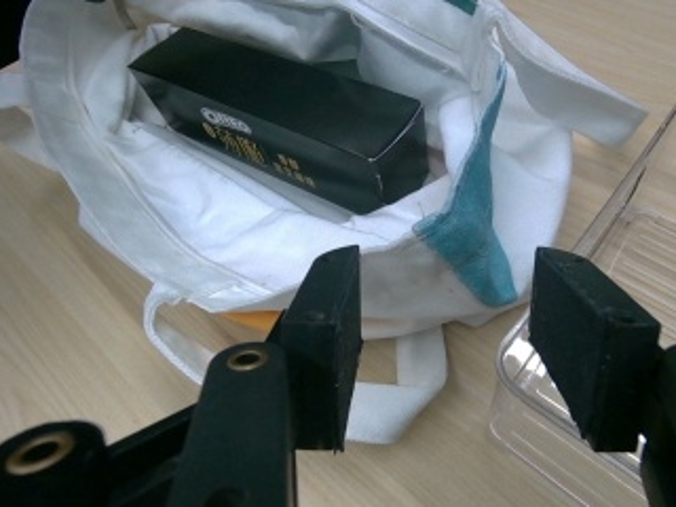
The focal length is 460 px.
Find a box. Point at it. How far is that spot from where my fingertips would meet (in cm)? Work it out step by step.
Where the fingertips would meet: pixel (443, 280), depth ≈ 11.2 cm
Box: pixel (288, 117), depth ≈ 23.8 cm
Forward = object depth - fingertip depth = 23.8 - 11.2 = 12.6 cm
Right of the fingertips ≈ -7.0 cm
Down from the fingertips ≈ -7.7 cm
Straight-line distance = √(forward² + right² + down²) = √(12.6² + (-7.0)² + (-7.7)²) = 16.3 cm
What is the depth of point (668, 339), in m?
0.21
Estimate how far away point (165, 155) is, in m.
0.27
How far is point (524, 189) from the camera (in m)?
0.19
